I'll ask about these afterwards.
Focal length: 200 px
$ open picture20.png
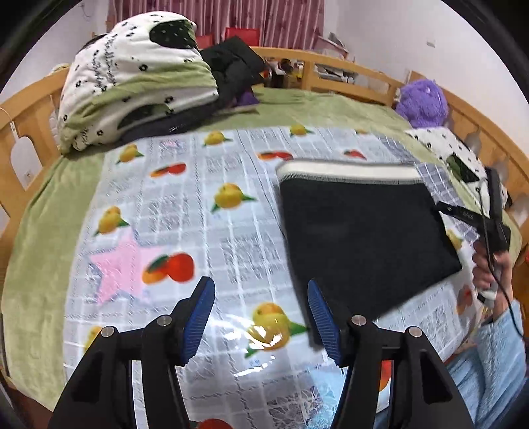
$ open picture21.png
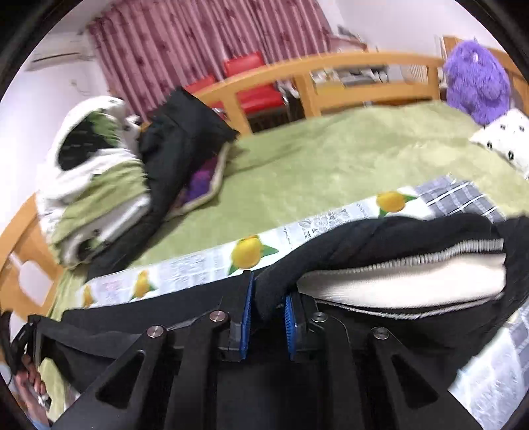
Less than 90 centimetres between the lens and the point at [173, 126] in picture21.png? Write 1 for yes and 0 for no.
1

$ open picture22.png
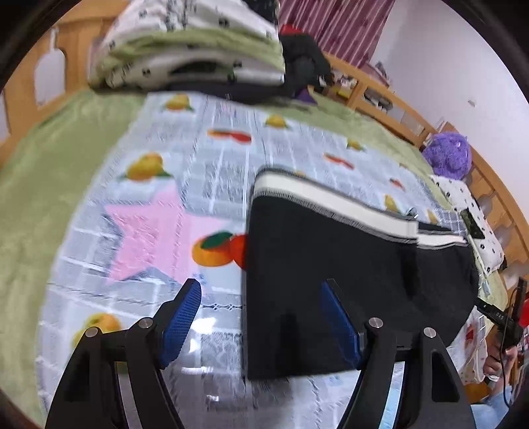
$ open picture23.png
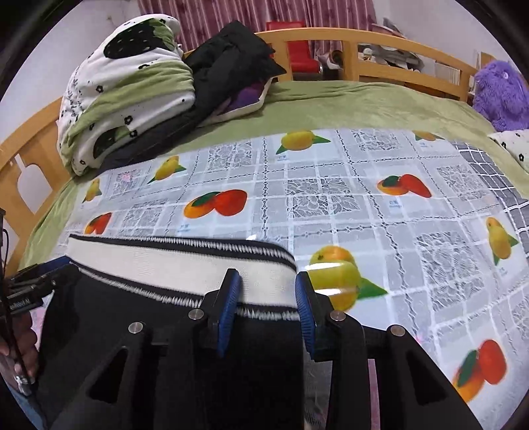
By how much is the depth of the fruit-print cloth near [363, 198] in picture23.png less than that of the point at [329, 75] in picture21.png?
89.4 centimetres

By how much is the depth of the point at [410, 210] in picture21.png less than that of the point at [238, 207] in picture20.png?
9.4 centimetres

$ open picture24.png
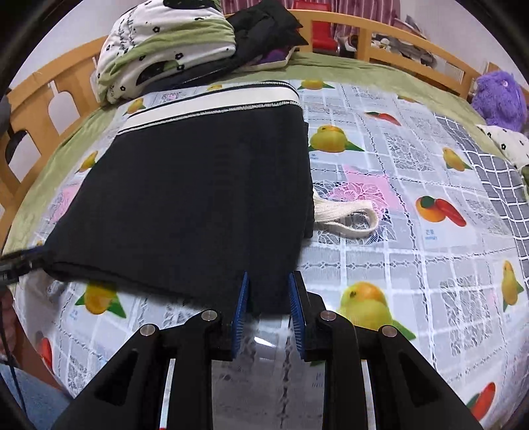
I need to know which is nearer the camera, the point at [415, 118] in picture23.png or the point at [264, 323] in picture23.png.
The point at [264, 323] in picture23.png

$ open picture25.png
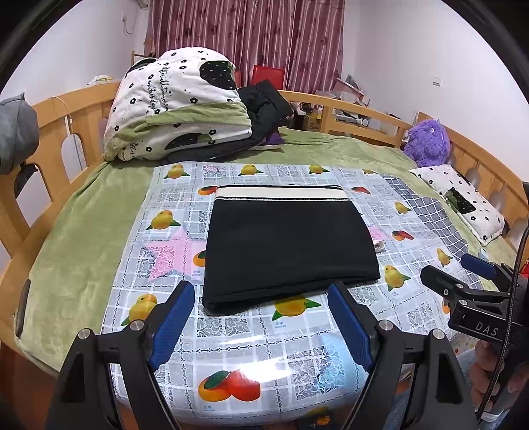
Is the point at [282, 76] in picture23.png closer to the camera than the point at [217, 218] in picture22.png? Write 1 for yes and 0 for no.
0

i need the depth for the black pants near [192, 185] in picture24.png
Approx. 16.4 centimetres

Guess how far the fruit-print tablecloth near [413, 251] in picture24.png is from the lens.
Approx. 15.9 centimetres

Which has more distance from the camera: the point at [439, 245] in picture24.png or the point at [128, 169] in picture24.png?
The point at [128, 169] in picture24.png

